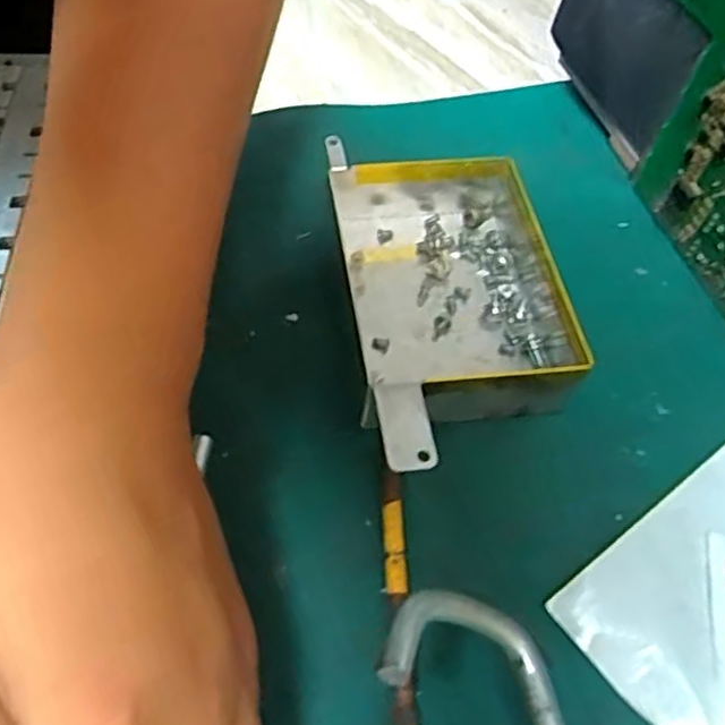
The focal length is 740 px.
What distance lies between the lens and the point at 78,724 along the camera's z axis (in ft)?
0.474

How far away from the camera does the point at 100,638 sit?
149 millimetres

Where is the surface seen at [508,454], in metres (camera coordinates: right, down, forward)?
(0.050, 0.031, 0.267)

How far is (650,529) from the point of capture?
0.254 meters

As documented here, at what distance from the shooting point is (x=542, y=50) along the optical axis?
1.680m

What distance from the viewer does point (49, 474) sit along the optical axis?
0.156m

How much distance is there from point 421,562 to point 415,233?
139 mm

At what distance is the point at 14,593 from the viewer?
0.490 ft

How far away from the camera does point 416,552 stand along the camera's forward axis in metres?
0.240

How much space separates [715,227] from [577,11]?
13.1 cm

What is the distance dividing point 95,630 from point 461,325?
18.4 centimetres

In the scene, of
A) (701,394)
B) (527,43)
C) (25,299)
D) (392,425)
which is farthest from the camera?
(527,43)

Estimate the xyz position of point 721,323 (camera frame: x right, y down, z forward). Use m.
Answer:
(0.142, -0.017, 0.310)

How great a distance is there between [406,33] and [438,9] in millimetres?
142

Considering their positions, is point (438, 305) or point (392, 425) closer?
point (392, 425)

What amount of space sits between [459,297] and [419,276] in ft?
0.063

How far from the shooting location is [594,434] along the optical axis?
27.5cm

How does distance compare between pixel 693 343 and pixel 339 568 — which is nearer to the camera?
pixel 339 568

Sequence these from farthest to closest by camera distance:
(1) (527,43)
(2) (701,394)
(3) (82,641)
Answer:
(1) (527,43) → (2) (701,394) → (3) (82,641)

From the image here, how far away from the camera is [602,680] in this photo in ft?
0.758

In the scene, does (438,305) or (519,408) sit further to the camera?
(438,305)

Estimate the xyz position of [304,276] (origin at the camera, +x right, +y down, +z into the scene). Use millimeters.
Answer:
(-24, -35, 299)

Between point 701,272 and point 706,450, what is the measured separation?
0.081 metres
